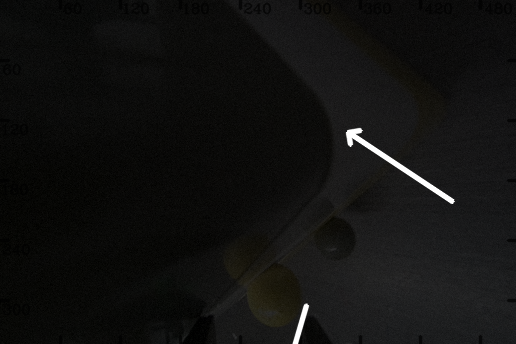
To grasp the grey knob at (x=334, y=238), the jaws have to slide right.
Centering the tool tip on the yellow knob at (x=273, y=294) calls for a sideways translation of 0.5 cm right.
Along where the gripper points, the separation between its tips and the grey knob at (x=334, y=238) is 7.5 cm.
